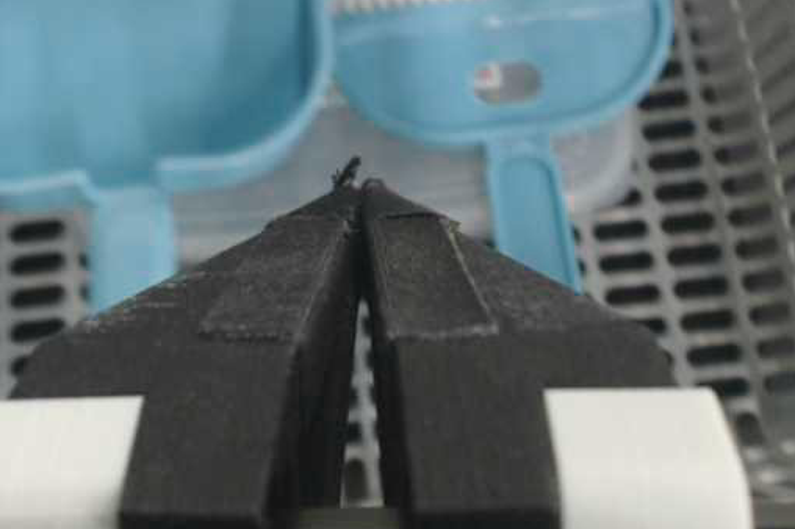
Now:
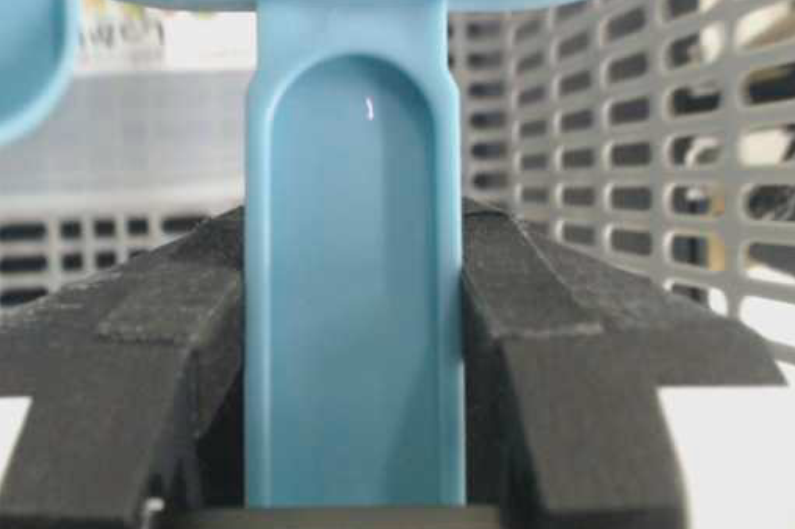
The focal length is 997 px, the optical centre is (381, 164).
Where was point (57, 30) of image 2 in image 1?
[303, 59]
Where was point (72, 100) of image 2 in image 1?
[320, 131]
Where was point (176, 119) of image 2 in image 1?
[427, 141]
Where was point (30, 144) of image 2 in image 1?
[280, 177]
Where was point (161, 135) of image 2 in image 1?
[413, 158]
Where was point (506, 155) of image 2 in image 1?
[763, 187]
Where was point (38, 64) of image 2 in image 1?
[286, 94]
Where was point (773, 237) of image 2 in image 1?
out of view
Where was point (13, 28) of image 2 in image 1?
[258, 65]
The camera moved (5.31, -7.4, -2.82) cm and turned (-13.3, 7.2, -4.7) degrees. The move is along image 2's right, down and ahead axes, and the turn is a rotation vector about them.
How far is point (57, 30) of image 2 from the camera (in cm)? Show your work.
In image 1: (303, 59)
Lens distortion: small
With the camera's turn undone = (303, 59) rotated by (13.3, -7.2, 4.7) degrees = (186, -202)
Shift in y = -202 - 30 = -232 px
Pixels from centre = -202 - 164 = -366 px
Depth = (focal length × move down - pixels from centre × move ahead) / shift = (997 × (-7.4) - (-366) × (-2.82)) / (-232) = (-7377.8 - 1032.12) / (-232) = -8409.92 / (-232) = 36.2 cm
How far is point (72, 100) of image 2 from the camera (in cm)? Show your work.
In image 1: (320, 131)
Lens distortion: small
With the camera's turn undone = (320, 131) rotated by (13.3, -7.2, 4.7) degrees = (201, -120)
Shift in y = -120 - 100 = -220 px
Pixels from centre = -120 - 164 = -284 px
Depth = (focal length × move down - pixels from centre × move ahead) / shift = (997 × (-7.4) - (-284) × (-2.82)) / (-220) = (-7377.8 - 800.88) / (-220) = -8178.68 / (-220) = 37.2 cm
